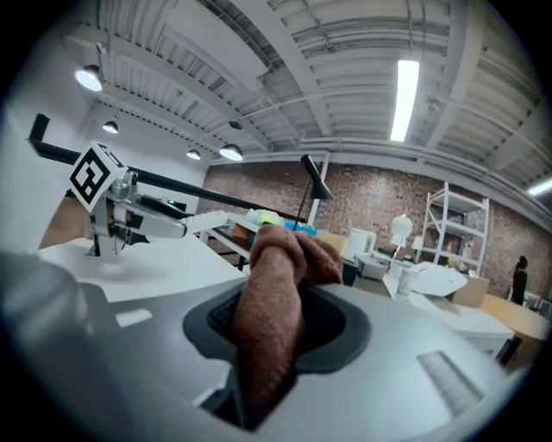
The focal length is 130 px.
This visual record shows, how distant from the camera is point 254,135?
121.76 inches

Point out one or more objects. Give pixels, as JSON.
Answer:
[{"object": "bunched brown cloth", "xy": [274, 310]}]

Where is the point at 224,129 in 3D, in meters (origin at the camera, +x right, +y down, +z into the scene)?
(-1.620, -2.621, 3.417)

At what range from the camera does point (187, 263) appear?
0.279 meters

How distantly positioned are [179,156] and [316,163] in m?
5.503

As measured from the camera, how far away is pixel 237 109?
7.974 feet

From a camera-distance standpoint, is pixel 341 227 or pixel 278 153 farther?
pixel 278 153

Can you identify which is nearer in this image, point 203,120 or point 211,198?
point 211,198

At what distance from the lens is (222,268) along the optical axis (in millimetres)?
316

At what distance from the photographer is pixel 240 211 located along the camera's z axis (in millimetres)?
4070

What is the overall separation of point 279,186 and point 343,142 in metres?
1.794

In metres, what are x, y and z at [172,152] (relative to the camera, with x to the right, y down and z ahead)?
(-4.315, -2.600, 4.206)

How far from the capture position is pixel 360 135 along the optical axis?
2.150 metres

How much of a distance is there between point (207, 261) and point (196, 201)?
6.741 metres

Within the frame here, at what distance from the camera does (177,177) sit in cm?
466.3

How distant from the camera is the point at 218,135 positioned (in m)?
3.823

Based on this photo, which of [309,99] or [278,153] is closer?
[309,99]

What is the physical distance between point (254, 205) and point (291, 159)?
2.313 metres
